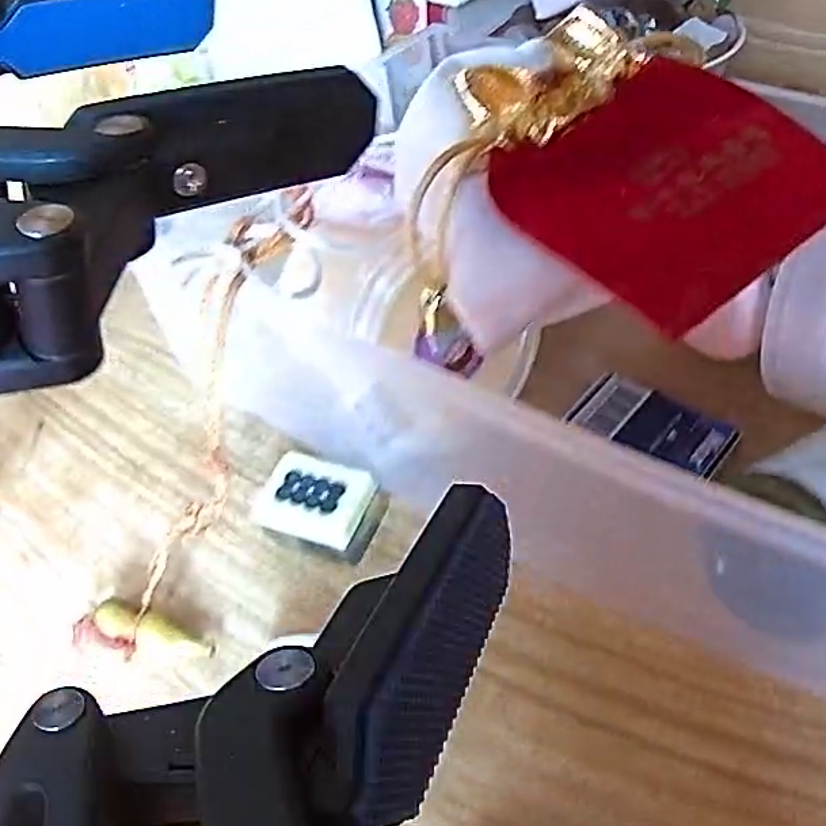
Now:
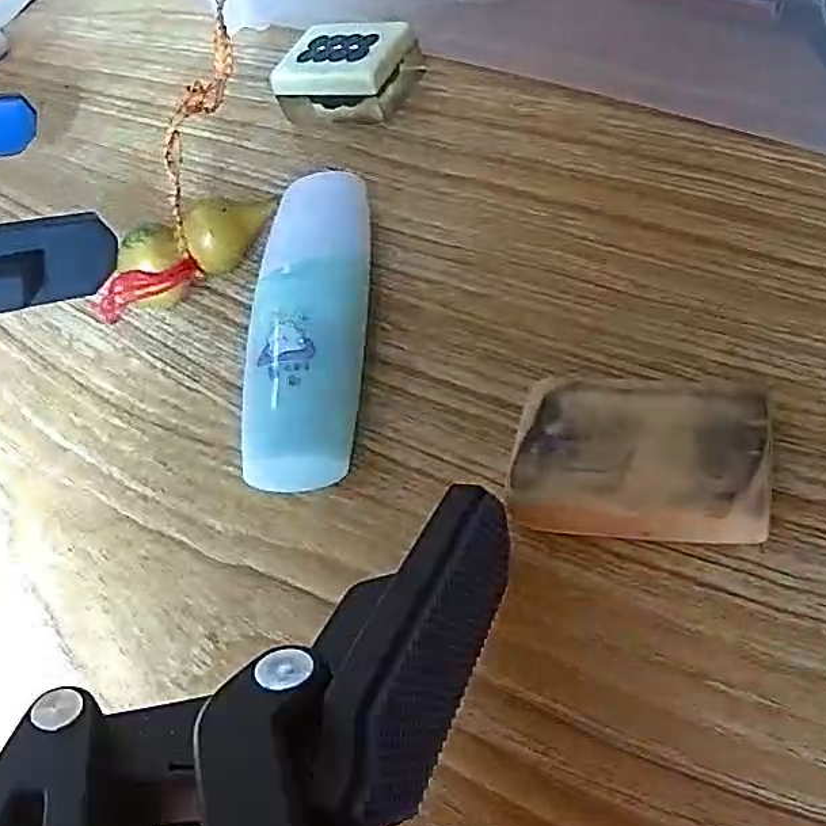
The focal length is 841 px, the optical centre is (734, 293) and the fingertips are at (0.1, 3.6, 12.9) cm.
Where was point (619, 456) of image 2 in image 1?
out of view
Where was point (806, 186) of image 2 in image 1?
[705, 683]
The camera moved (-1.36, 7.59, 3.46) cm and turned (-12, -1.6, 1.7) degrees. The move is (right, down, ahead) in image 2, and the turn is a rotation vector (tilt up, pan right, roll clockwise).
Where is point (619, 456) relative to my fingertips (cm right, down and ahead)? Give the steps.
Same point in image 1: out of view, so can't triangulate
Depth by eye ≈ 12.2 cm
Right of the camera = (x - centre x) × depth / focal length = (619 - 734) × 12.2 / 841 = -1.7 cm
Down from the camera = (y - centre y) × depth / focal length = (456 - 293) × 12.2 / 841 = 2.4 cm
Offset = (right, down, depth) - fingertips = (-1.7, 2.4, 12.2) - (0.1, 3.6, 12.9) = (-1.8, -1.2, -0.7) cm
If I closed now, would that point be between the fingertips? maybe
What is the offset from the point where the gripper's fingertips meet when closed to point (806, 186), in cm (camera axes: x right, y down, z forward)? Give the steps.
Same point in image 1: (705, 683)
Lens distortion: too large to triangulate
Depth by eye ≈ 17.2 cm
Right of the camera = (x - centre x) × depth / focal length = (806 - 734) × 17.2 / 841 = 1.5 cm
Down from the camera = (y - centre y) × depth / focal length = (186 - 293) × 17.2 / 841 = -2.2 cm
Offset = (right, down, depth) - fingertips = (1.5, -2.2, 17.2) - (0.1, 3.6, 12.9) = (1.4, -5.8, 4.3) cm
If I closed now, would that point be between the fingertips? no
